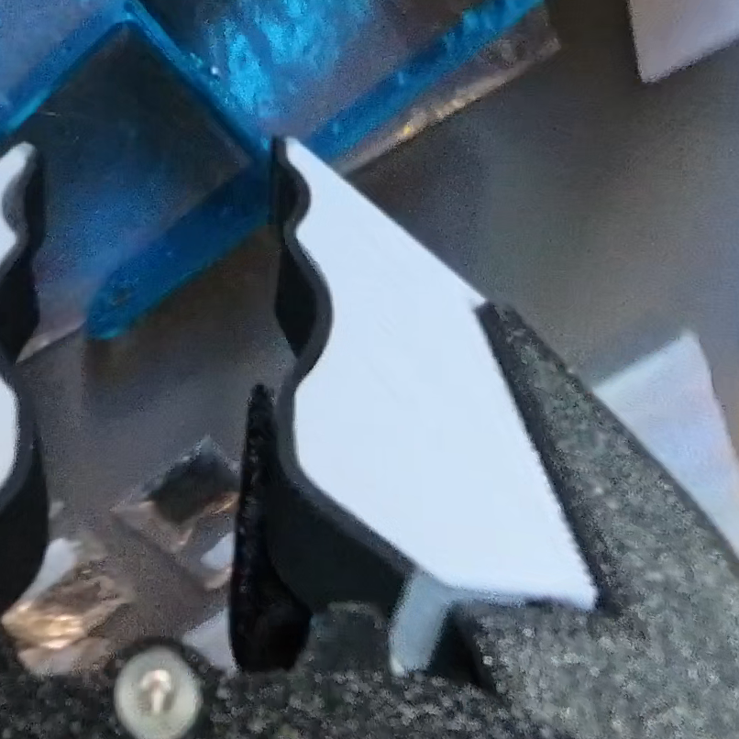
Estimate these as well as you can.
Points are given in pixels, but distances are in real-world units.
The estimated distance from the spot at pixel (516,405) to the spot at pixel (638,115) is 17.3 centimeters.
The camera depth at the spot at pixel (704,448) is 33.1 centimeters.
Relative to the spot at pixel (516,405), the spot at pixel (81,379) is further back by 11.5 centimeters.
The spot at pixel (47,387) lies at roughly 20.0 centimeters from the camera.
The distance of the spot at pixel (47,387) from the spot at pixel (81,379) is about 1.0 centimeters.
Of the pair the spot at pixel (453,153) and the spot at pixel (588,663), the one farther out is the spot at pixel (453,153).
